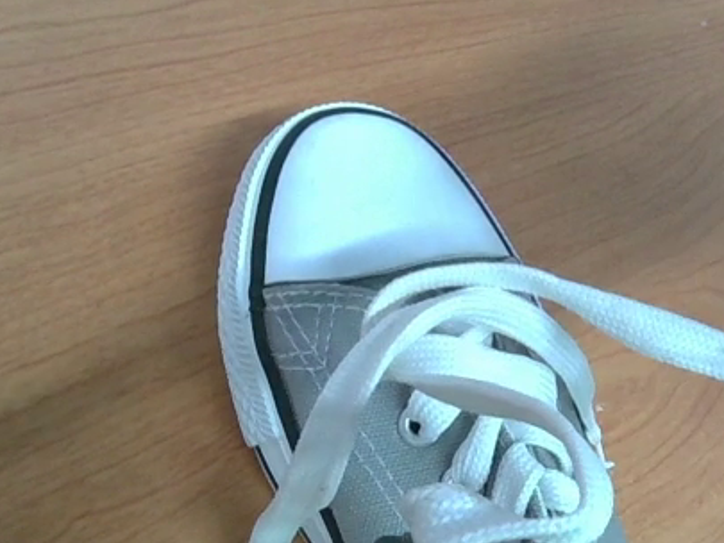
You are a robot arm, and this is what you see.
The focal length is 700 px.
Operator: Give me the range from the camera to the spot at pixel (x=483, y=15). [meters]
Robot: 0.286
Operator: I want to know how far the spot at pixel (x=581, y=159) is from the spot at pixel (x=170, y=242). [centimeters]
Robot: 16.0
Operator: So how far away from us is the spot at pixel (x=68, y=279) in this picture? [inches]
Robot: 7.3
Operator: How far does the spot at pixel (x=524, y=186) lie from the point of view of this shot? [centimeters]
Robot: 25.4
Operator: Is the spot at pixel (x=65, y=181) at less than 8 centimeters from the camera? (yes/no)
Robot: no
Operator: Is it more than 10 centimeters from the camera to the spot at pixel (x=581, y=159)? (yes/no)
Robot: yes
